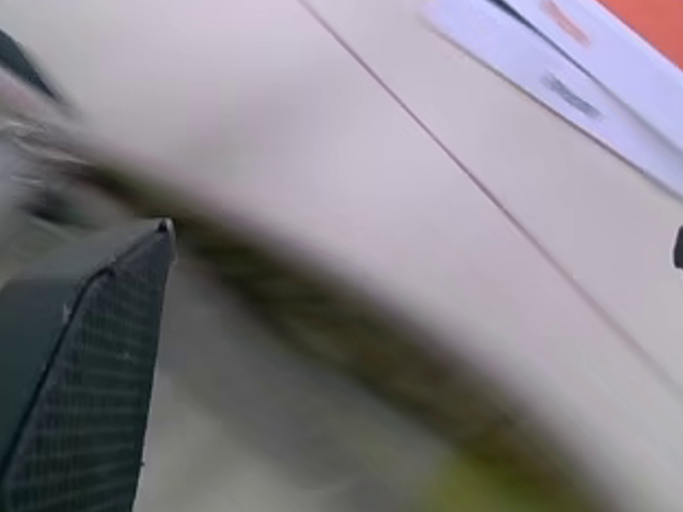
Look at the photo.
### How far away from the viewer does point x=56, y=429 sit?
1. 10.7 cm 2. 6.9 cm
2

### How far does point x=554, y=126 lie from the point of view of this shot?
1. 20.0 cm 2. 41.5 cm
2

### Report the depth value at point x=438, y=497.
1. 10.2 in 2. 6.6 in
1

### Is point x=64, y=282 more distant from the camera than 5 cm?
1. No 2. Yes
2

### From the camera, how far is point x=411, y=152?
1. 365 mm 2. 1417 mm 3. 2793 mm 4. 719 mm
1

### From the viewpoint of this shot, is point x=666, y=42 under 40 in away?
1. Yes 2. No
1

